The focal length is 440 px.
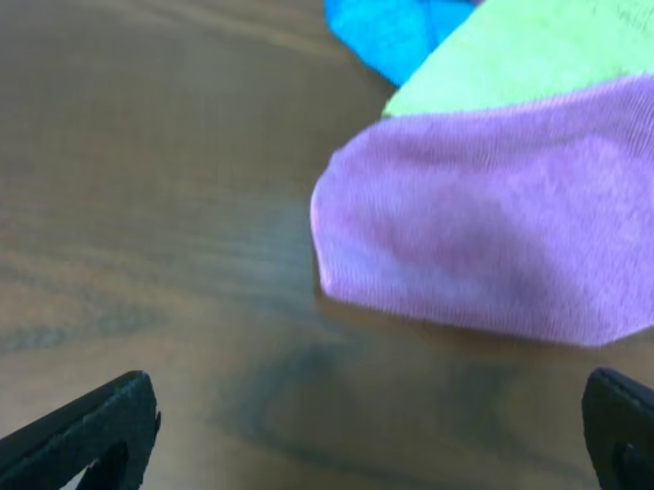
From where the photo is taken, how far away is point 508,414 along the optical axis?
18.6 cm

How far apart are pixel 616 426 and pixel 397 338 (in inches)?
4.70

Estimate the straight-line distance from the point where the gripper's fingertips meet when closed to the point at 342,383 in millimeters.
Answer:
92

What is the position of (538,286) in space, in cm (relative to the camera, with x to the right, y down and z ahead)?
(9.7, 1.9, 19.5)

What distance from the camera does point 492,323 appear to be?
19.4cm

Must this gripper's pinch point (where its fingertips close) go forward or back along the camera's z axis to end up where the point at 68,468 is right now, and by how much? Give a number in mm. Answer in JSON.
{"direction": "back", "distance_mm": 22}

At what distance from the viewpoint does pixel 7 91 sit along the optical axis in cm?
22.9

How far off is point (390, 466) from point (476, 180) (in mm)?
130

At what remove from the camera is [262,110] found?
24.8 centimetres

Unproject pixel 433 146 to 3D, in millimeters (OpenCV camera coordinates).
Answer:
(50, -46, 203)

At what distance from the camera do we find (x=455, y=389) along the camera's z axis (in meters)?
0.189

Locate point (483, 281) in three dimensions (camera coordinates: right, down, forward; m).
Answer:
(0.071, 0.016, 0.196)

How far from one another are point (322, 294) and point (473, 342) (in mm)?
73

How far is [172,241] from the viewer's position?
8.00 inches

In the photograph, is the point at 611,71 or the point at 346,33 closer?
the point at 611,71

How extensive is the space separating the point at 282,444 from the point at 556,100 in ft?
0.599

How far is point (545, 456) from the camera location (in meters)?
0.180

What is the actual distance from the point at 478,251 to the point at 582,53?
0.099 meters

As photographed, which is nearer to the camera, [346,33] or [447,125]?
[447,125]

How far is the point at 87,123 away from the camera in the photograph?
227mm

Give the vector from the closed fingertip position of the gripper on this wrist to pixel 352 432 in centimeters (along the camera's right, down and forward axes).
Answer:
(0.3, 4.0, 8.0)

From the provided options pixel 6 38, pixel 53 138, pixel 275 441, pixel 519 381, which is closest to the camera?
pixel 275 441

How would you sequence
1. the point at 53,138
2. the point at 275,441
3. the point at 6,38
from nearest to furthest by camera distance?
the point at 275,441
the point at 53,138
the point at 6,38

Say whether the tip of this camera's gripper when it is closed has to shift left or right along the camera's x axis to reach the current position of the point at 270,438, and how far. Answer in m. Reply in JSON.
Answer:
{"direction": "left", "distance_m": 0.029}

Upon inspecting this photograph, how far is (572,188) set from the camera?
0.196 metres

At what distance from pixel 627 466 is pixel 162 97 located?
0.816 feet
